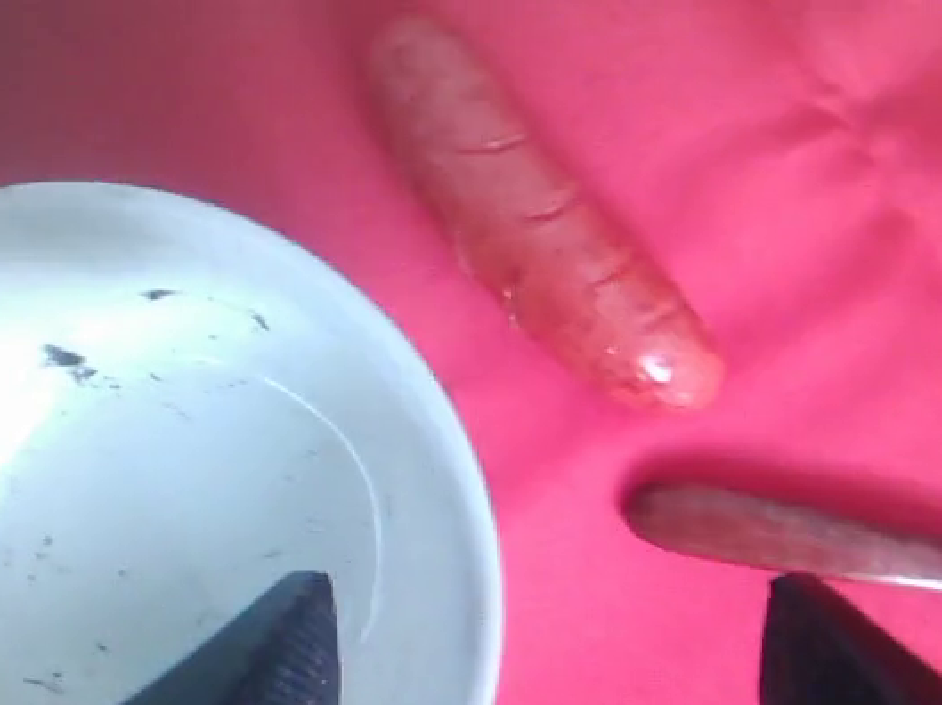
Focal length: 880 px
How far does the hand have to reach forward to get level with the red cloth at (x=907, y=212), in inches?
4
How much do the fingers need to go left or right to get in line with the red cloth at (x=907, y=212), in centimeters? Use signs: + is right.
8
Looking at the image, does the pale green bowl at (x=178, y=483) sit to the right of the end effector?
no
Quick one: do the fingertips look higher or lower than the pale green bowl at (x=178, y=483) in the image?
lower
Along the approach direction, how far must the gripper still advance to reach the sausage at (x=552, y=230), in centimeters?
7
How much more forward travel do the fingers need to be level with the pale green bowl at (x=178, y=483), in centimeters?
7
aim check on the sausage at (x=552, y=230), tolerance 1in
no
